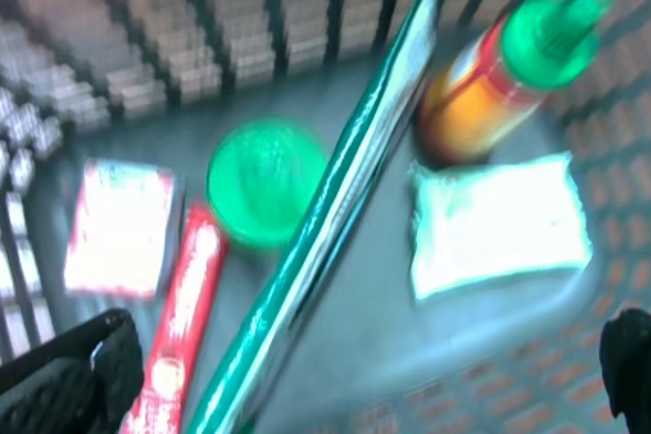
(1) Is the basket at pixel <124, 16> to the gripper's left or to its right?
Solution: left
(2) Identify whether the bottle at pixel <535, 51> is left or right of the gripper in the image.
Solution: right
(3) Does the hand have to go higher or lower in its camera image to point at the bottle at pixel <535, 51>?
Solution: up
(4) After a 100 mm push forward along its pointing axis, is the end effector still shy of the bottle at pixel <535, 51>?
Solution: yes
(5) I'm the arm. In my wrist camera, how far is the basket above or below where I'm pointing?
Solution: up: 31 mm
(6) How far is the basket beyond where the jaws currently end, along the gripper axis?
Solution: 168 mm
